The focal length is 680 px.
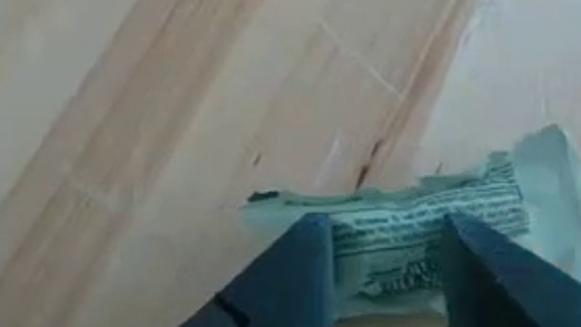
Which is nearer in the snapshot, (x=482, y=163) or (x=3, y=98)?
(x=482, y=163)

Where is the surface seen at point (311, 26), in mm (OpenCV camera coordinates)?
(5, -29, 143)

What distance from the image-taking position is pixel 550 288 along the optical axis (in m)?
0.076

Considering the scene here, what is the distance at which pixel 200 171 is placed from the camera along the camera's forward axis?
129 mm

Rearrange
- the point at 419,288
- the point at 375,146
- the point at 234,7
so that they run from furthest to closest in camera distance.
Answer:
1. the point at 234,7
2. the point at 375,146
3. the point at 419,288

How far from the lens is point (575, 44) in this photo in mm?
133

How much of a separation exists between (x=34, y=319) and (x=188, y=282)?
2.7 cm

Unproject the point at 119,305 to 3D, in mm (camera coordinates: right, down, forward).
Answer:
(-29, 24, 119)

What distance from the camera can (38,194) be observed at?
0.431 feet

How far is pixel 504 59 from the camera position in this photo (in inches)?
5.24

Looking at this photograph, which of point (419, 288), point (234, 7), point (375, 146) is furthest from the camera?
point (234, 7)

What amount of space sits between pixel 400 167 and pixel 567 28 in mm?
48

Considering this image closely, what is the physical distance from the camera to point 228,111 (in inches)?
5.32

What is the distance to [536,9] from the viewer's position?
13.8 centimetres

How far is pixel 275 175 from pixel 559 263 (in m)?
0.052

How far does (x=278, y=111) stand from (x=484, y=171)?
42 mm

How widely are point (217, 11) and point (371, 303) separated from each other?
0.075 m

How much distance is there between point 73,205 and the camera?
129 millimetres

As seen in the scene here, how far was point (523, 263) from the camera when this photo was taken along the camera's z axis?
0.273 ft

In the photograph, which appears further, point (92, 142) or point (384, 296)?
point (92, 142)

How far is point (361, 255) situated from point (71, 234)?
5.5 cm

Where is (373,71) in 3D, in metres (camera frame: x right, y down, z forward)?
(0.017, -0.019, 0.135)

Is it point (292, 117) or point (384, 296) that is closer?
point (384, 296)
